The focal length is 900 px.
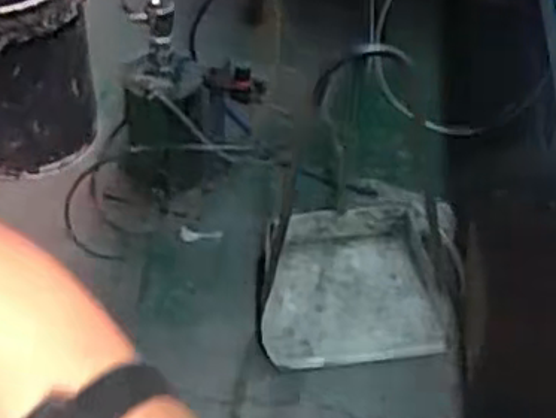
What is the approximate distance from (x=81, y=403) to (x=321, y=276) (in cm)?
142.9

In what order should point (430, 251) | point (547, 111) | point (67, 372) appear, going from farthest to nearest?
point (430, 251)
point (547, 111)
point (67, 372)

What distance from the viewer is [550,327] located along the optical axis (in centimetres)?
153.5

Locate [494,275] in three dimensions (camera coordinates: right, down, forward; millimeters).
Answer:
(402, 123, 1639)

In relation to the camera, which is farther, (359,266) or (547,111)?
(359,266)

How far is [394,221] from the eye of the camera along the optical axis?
5.894 feet

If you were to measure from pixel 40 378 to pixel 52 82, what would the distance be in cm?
159.2

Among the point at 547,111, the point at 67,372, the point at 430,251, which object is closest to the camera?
the point at 67,372

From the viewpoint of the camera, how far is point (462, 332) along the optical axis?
1638 mm

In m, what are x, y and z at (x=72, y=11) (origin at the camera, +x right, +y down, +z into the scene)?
(-0.387, -0.375, 1.797)

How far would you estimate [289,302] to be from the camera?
162.0cm

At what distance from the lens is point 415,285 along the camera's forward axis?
5.642 ft

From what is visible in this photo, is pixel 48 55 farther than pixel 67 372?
Yes

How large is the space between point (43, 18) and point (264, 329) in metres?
0.710

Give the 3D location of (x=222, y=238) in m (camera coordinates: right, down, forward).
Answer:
(-0.105, 0.059, 1.820)

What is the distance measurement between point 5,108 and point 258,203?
1.736 ft

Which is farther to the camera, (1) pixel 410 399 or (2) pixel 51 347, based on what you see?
(1) pixel 410 399

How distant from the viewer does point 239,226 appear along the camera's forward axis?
1.823 meters

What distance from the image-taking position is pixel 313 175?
1946mm

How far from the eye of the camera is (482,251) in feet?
5.504

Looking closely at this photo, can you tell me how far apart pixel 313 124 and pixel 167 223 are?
1.211 feet

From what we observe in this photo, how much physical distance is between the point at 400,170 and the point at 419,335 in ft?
1.945

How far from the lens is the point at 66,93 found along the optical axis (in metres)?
1.902
